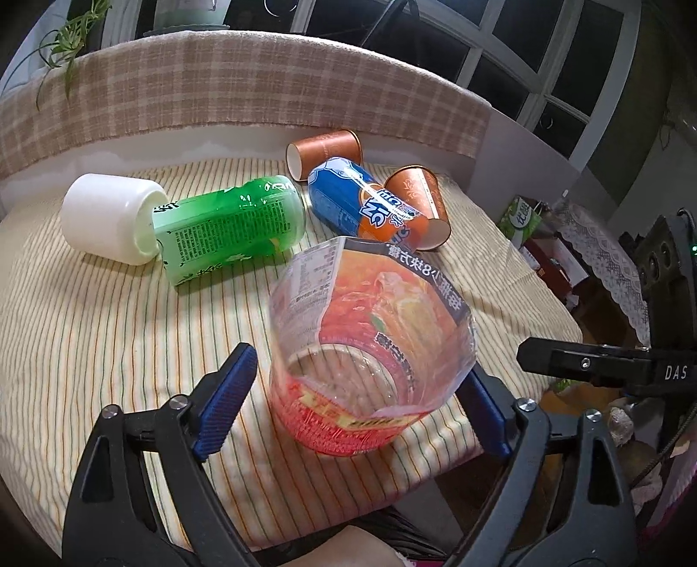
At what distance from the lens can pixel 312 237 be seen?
0.871ft

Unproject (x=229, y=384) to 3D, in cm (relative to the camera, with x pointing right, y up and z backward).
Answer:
(-4.2, -3.8, -8.2)

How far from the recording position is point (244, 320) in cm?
18.4

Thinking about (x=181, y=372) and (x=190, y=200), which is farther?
(x=190, y=200)

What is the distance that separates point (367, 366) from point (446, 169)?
536 millimetres

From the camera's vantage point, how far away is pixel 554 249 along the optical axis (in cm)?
71.9

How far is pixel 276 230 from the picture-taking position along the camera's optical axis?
19.8 cm

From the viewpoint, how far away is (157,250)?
7.45 inches

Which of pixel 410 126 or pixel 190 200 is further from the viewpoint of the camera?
pixel 410 126

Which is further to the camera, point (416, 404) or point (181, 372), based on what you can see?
point (181, 372)

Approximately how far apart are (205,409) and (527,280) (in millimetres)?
404

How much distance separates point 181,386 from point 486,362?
9.59 inches

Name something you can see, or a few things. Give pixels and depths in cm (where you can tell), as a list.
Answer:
- green cup (227, 227): 17.5 cm
- striped tablecloth (87, 314)
- blue-orange cup (361, 204): 23.5 cm
- checked backrest (261, 87): 26.7 cm
- red-orange cut-bottle cup (370, 371): 7.5 cm
- white cup (109, 217)

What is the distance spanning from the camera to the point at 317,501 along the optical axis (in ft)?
0.365

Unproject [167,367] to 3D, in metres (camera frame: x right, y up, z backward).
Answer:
(-0.120, -0.060, -0.140)

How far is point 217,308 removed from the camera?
0.600 feet

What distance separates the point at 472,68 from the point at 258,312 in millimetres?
1599

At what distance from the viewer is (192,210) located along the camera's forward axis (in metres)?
0.162
